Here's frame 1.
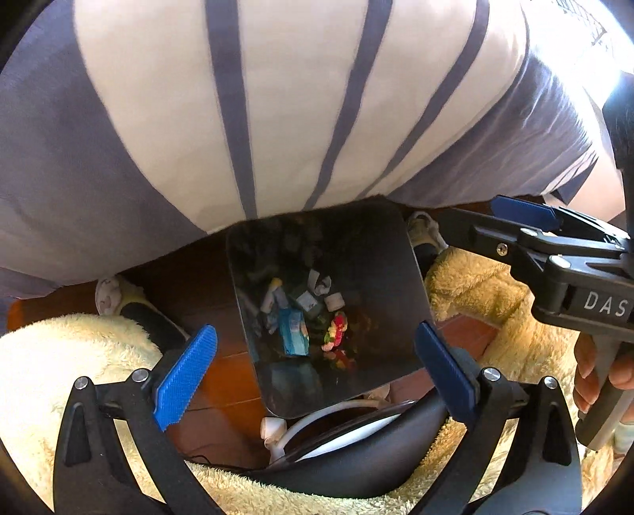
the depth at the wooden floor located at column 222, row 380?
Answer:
That's 14.7 inches.
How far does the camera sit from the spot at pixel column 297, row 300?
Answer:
Depth: 16.3 inches.
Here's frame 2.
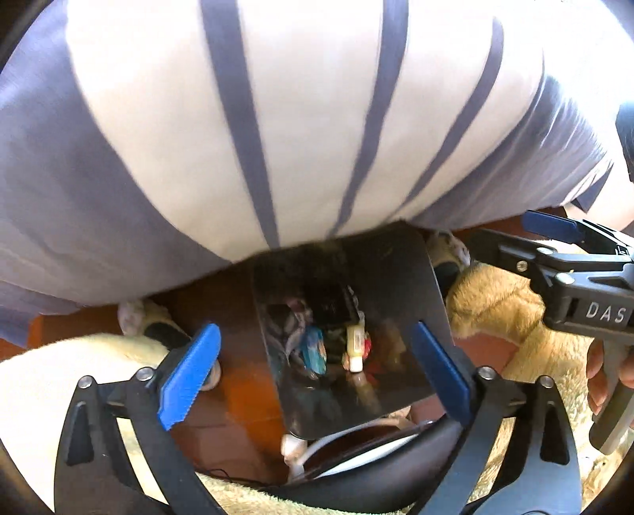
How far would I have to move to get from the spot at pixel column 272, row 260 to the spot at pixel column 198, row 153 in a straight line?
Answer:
Just about 6.5 inches.
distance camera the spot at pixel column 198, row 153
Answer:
I'd say 2.9 inches.
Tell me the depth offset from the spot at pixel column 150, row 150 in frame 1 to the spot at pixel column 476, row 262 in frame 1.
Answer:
I'd say 8.7 inches.
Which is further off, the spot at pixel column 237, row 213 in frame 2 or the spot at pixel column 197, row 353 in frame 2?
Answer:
The spot at pixel column 237, row 213 in frame 2 is further.
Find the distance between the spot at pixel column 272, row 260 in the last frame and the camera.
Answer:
About 9.3 inches from the camera.
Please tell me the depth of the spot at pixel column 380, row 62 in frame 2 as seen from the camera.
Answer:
Close to 2.4 inches.
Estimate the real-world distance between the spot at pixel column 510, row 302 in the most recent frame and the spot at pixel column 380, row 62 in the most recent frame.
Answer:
They're about 13.3 inches apart.
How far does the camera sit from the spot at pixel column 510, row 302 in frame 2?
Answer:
I'd say 10.1 inches.
